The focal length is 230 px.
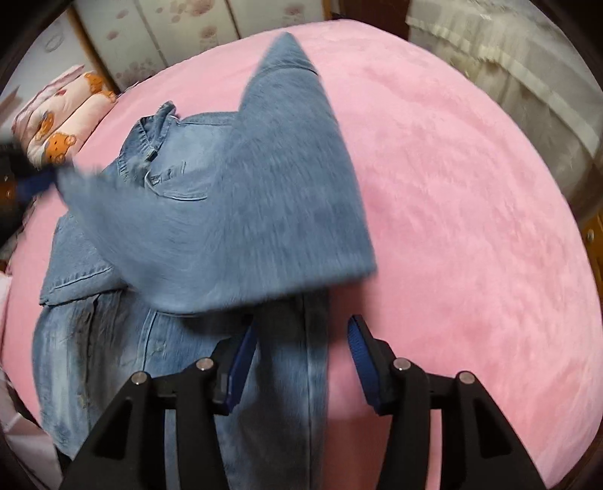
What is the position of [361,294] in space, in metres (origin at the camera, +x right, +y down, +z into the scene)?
(0.038, 0.023, 0.146)

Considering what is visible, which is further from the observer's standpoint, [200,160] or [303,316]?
[200,160]

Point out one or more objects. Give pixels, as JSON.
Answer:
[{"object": "bear-print quilt", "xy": [64, 128]}, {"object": "raised sleeve", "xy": [264, 211]}]

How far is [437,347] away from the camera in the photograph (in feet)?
0.383

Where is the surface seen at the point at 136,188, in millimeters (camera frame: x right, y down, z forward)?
(-217, -92, 237)

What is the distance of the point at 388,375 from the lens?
73 mm

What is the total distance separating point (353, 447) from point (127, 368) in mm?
186

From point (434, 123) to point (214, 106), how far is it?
0.365m

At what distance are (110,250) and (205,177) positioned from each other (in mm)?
130

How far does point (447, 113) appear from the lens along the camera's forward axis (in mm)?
220

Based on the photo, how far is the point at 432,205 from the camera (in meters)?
0.168

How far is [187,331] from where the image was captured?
146 mm

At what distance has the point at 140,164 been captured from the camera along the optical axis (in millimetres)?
263

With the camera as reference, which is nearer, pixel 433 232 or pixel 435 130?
pixel 433 232

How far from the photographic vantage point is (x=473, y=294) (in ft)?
0.420

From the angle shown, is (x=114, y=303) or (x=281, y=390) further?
(x=114, y=303)

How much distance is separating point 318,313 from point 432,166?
17.6 cm

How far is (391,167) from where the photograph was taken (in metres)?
0.193
